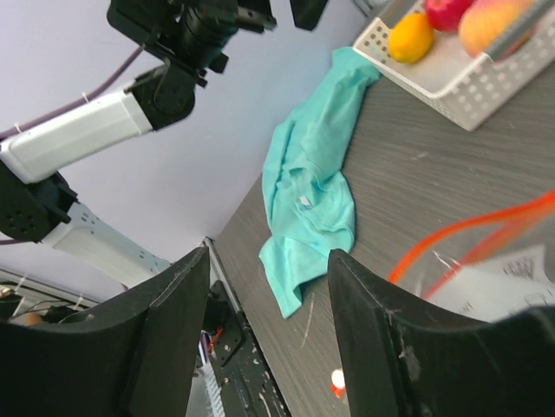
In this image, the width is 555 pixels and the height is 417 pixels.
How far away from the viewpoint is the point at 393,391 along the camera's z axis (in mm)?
69

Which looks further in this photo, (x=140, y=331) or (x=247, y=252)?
(x=247, y=252)

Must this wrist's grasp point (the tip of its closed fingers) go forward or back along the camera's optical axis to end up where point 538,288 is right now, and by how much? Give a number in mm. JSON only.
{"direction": "forward", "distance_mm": 58}

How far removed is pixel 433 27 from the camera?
1.741 ft

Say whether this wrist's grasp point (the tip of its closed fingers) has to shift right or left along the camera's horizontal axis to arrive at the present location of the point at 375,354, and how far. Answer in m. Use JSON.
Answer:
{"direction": "right", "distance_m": 0.026}

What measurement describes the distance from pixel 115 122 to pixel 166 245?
1.820 ft

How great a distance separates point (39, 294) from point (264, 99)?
0.733 metres

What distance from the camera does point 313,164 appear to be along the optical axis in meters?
0.591

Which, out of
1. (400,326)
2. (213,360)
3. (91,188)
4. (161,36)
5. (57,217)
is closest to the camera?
(400,326)

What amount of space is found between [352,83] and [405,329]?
0.664 m

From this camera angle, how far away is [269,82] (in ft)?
2.797

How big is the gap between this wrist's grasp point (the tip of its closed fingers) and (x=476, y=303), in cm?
15.6

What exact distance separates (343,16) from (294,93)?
22.5 cm

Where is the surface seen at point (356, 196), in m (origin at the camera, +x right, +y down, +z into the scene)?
(0.131, -0.024, 0.534)

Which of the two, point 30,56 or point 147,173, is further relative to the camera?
point 147,173

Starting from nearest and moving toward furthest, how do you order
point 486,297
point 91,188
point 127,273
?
point 486,297, point 127,273, point 91,188

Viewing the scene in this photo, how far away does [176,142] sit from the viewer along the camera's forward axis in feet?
2.713

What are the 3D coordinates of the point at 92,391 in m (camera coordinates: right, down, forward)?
(-0.031, 0.031, 0.058)

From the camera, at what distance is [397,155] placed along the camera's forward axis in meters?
0.508

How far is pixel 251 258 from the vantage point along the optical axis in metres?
0.694

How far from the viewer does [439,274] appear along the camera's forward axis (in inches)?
9.48

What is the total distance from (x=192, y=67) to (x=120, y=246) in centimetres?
29.1

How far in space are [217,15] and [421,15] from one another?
40.4cm

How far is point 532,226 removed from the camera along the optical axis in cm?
25.5

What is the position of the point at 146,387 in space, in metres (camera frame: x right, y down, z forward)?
(-0.028, 0.039, 0.075)

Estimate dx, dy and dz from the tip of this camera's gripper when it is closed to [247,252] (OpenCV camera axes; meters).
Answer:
(-0.051, 0.066, 0.570)

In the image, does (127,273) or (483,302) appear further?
(127,273)
